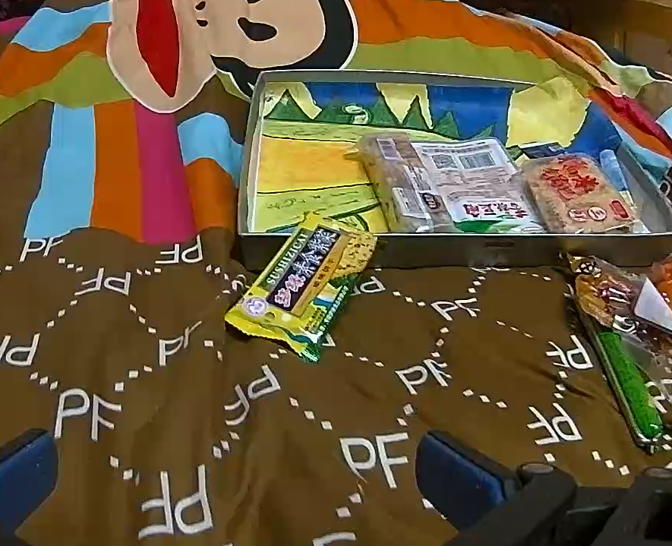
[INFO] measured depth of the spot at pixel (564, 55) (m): 0.655
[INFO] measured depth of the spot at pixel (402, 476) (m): 0.218
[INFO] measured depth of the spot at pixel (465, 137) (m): 0.537
